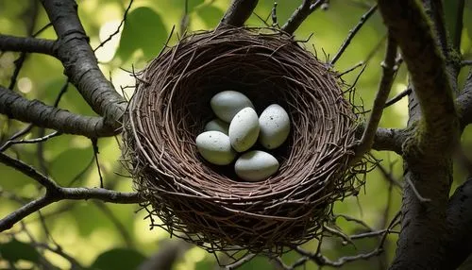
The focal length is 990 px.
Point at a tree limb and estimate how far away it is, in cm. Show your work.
Pixel: (379, 98)
Endpoints: (362, 155), (394, 40)
Size in the image = √((394 - 362)² + (155 - 40)²) = 119 px
True size ≈ 6.5 cm
Depth = focal length · true size / size in the image = 990 · 6.5 / 119 = 54.1 cm
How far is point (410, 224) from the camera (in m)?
0.63
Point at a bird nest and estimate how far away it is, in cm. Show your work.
Pixel: (218, 187)
Endpoints: (137, 89), (346, 194)
Size in the image = √((346 - 137)² + (194 - 89)²) = 234 px
True size ≈ 14.6 cm
Depth = focal length · true size / size in the image = 990 · 14.6 / 234 = 61.8 cm
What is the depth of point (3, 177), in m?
0.85
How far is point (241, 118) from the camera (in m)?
0.66
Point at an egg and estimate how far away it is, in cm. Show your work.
Pixel: (274, 126)
Endpoints: (270, 148), (277, 104)
Size in the image = √((277 - 270)² + (148 - 104)²) = 45 px
True size ≈ 3.0 cm
Depth = focal length · true size / size in the image = 990 · 3.0 / 45 = 66.0 cm
